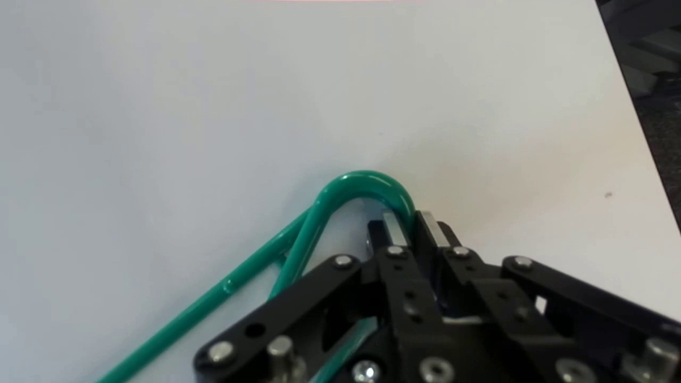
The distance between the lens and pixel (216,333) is 18.2 centimeters.
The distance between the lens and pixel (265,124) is 17.0 centimeters.
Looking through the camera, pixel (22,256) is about 18.1 centimeters away.
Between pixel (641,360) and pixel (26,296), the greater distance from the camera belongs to pixel (26,296).
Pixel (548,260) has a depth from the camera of 17.3 centimeters.
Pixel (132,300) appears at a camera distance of 18.2 centimeters.
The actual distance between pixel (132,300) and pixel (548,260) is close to 20.4 centimeters.
